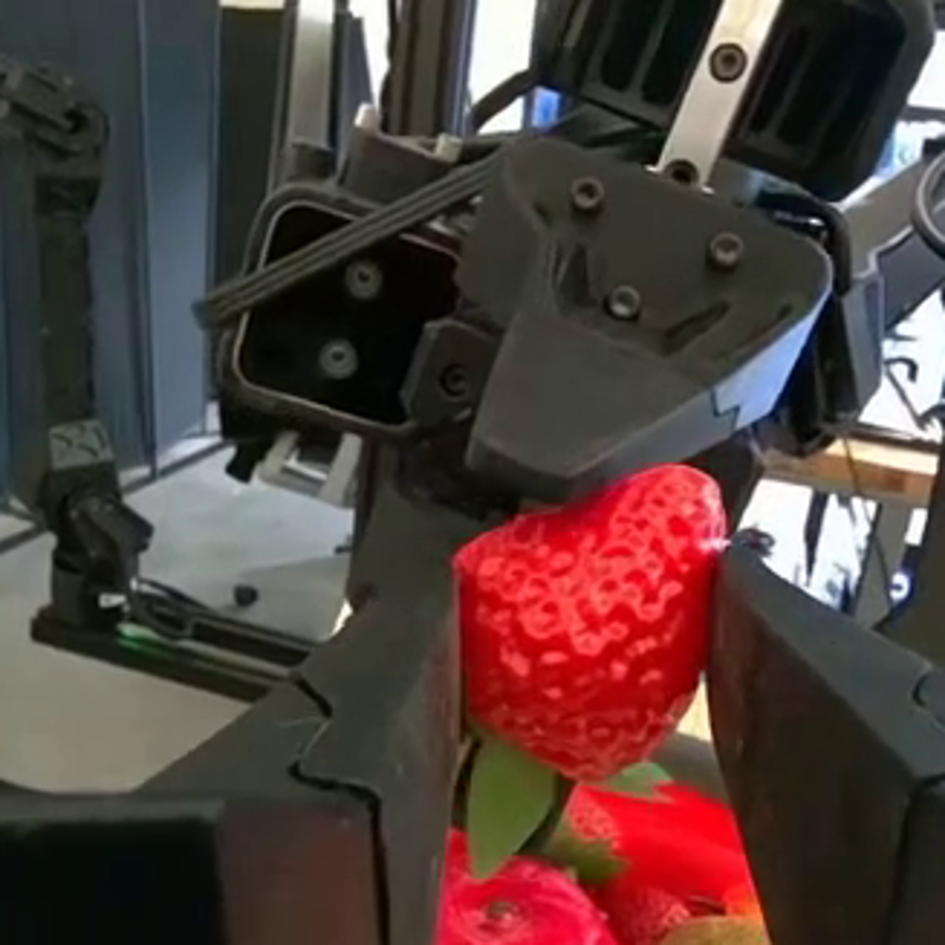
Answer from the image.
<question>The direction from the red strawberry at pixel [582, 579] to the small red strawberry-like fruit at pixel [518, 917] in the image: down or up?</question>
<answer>Down</answer>
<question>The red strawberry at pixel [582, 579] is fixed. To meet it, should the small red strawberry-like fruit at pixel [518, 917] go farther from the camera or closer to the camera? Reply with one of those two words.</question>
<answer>Closer</answer>
